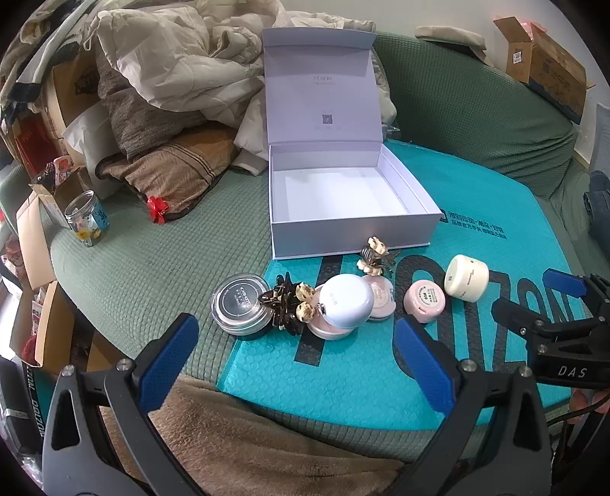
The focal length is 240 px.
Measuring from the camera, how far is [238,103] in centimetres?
39.7

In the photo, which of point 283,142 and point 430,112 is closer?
point 283,142

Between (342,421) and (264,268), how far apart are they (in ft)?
0.640

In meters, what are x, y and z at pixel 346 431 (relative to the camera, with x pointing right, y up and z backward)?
(0.046, -0.175, -0.165)

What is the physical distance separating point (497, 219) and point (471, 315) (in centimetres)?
26.3

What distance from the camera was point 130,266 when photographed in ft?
0.946

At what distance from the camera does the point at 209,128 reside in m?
0.425

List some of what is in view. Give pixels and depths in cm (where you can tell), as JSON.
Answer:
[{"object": "brown hair clip", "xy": [291, 301], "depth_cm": 21.3}, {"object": "small glass jar", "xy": [87, 217]}, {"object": "teal bubble mailer", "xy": [476, 244], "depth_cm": 30.4}, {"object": "white-blue case", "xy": [345, 301], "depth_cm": 19.1}, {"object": "cream jar", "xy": [466, 277], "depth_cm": 21.4}, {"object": "red bow", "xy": [157, 208], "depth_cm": 33.8}]

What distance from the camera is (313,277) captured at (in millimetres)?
272

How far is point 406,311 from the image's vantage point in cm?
23.6

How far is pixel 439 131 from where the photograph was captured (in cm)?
51.9

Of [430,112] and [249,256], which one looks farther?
[430,112]

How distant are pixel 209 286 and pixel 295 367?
0.464ft

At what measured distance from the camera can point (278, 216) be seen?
1.115ft

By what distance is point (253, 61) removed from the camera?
1.208 ft

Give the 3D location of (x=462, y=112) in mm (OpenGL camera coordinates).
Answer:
(456, 366, -451)

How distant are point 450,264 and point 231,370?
11.16 inches

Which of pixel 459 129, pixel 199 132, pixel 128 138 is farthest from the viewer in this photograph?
pixel 459 129
